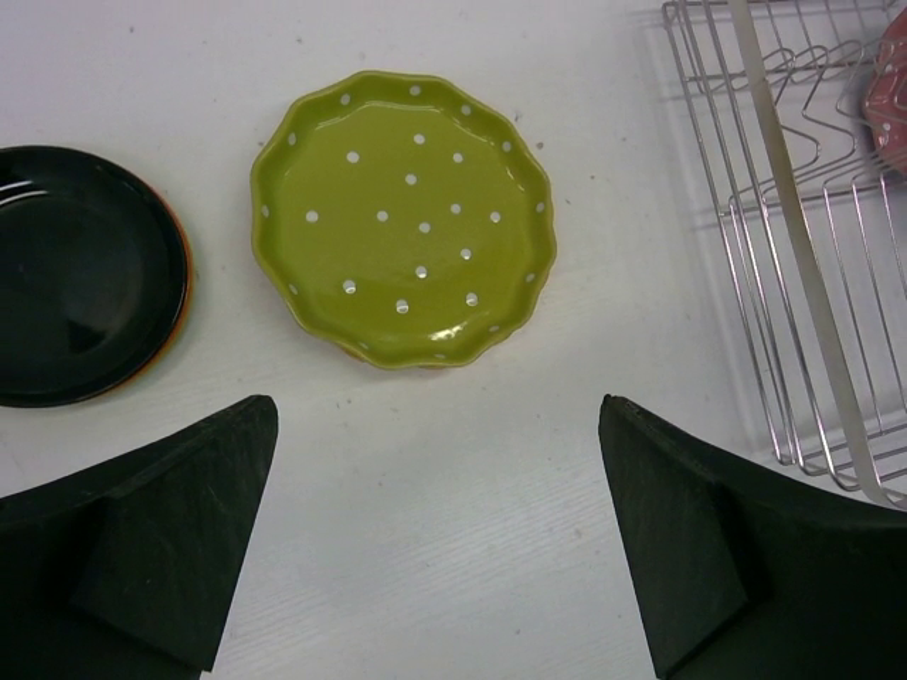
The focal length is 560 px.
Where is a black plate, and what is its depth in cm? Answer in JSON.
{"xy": [78, 276], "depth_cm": 31.6}
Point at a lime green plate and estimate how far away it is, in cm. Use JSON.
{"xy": [404, 218], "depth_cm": 35.0}
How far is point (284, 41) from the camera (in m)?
0.37
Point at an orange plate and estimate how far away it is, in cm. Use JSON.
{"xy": [182, 291], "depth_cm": 31.8}
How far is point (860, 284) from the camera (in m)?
0.46
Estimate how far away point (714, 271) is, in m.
0.43
